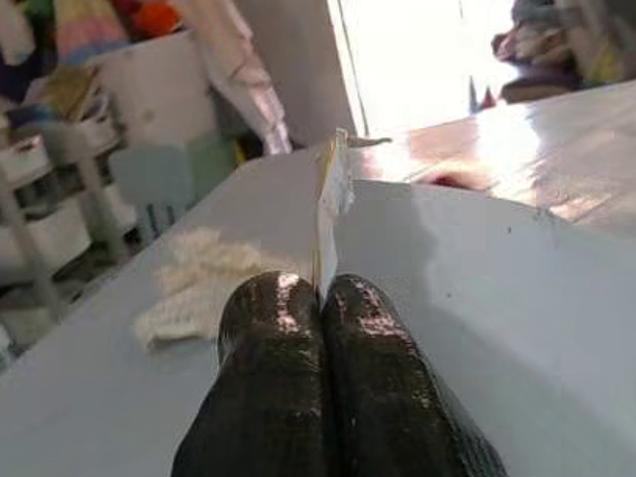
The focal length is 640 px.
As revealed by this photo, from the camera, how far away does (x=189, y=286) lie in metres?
0.447

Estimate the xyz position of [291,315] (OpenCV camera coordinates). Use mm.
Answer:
(-3, 10, 79)

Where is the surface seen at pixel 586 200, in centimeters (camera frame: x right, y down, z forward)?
(19.5, -2.7, 47.9)

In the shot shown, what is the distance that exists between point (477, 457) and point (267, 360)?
0.023 m

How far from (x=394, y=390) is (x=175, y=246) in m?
0.433

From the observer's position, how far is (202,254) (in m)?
0.467

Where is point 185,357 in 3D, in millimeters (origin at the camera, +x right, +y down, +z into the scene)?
(-83, 74, 387)

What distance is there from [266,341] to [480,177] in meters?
0.553

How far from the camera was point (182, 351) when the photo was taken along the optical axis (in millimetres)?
395

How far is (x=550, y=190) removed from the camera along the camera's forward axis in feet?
1.704

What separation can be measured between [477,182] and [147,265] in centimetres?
31.7

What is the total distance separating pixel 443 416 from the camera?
65mm

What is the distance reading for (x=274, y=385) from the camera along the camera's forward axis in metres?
0.065

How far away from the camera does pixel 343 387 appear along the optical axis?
6.9 centimetres

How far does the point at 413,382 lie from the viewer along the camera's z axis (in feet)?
0.224

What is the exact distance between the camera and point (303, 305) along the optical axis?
83mm
